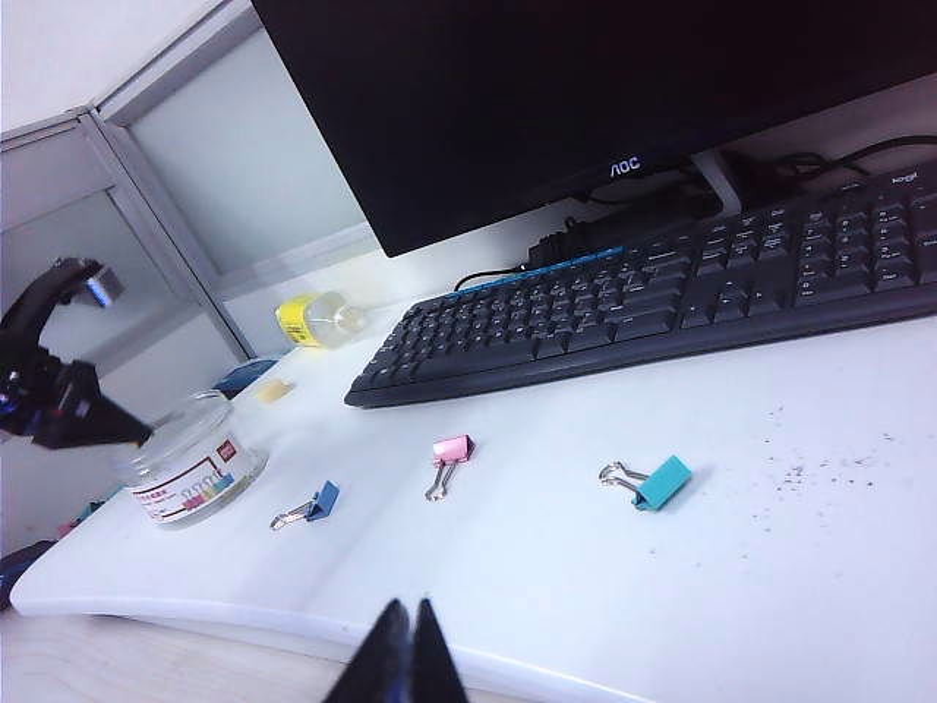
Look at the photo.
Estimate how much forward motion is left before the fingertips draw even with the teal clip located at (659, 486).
0.161 m

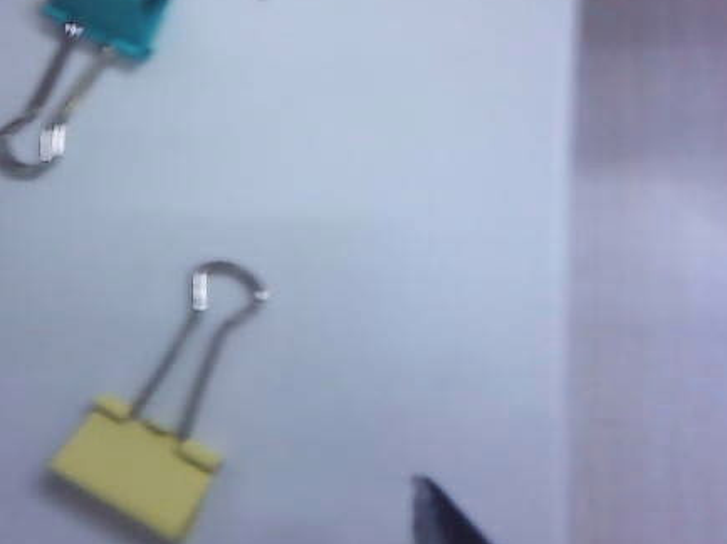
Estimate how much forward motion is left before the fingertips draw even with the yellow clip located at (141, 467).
0.027 m

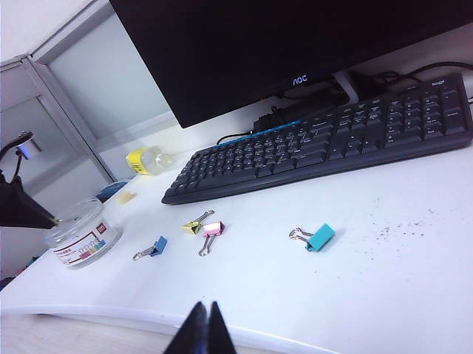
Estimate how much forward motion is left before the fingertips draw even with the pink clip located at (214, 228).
0.252 m

